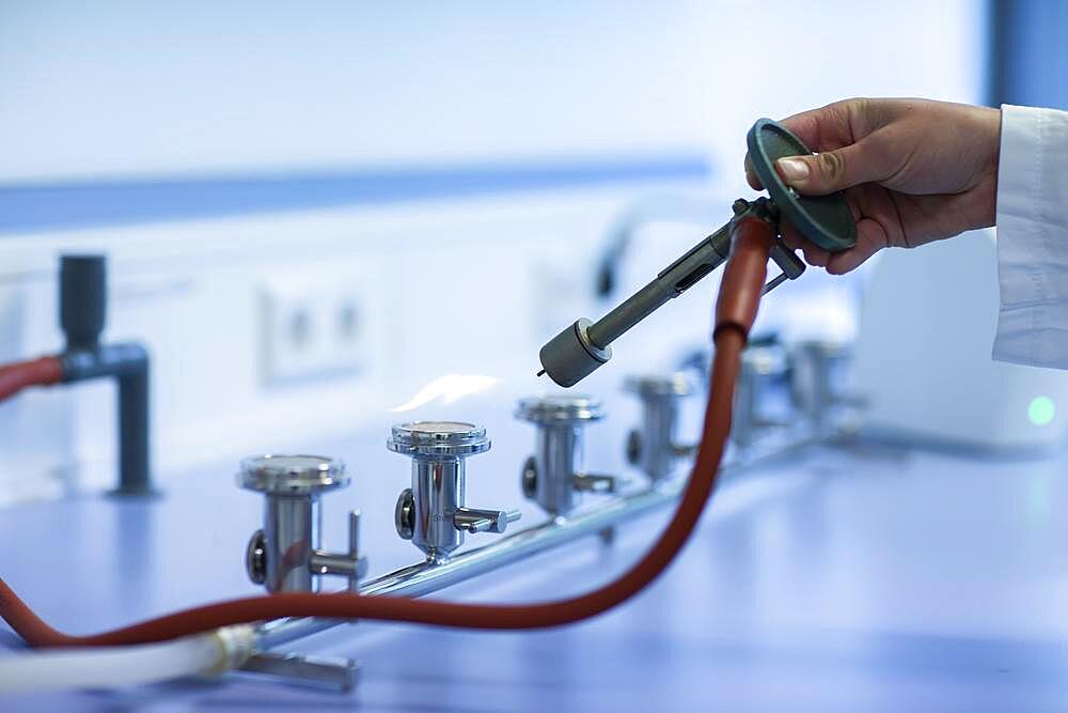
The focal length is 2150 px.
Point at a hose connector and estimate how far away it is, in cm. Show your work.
Position in the image: (745, 265)
Opposite edges: (733, 328), (759, 199)
Size in pixels = √((759 − 733)² + (328 − 199)²) = 132 px
Actual size ≈ 6.5 cm
Distance = focal length × actual size ÷ size in pixels = 2150 × 6.5 ÷ 132 = 105.9 cm
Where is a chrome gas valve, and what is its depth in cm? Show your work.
Position in the image: (441, 486)
Opposite edges: (432, 421), (448, 557)
Size in pixels = √((448 − 432)² + (557 − 421)²) = 137 px
Actual size ≈ 7.4 cm
Distance = focal length × actual size ÷ size in pixels = 2150 × 7.4 ÷ 137 = 116.1 cm
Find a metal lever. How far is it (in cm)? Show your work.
Position in the image: (305, 669)
Opposite edges: (245, 662), (358, 676)
Size in pixels = √((358 − 245)² + (676 − 662)²) = 114 px
Actual size ≈ 5.9 cm
Distance = focal length × actual size ÷ size in pixels = 2150 × 5.9 ÷ 114 = 111.3 cm
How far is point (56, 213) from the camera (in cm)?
159.4
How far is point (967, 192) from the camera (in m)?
1.30
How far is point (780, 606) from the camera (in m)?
1.28
